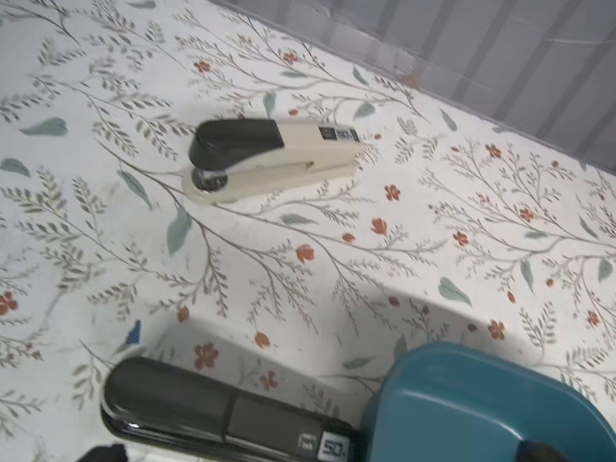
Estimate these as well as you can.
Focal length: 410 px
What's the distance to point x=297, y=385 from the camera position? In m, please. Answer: around 0.280 m
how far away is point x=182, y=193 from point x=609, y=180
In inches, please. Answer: around 18.5 in
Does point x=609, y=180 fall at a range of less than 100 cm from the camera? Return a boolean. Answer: true
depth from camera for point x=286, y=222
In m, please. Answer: around 0.338 m
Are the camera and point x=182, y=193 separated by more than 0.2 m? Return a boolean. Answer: true
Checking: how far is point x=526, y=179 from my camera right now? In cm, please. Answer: around 43.5 cm
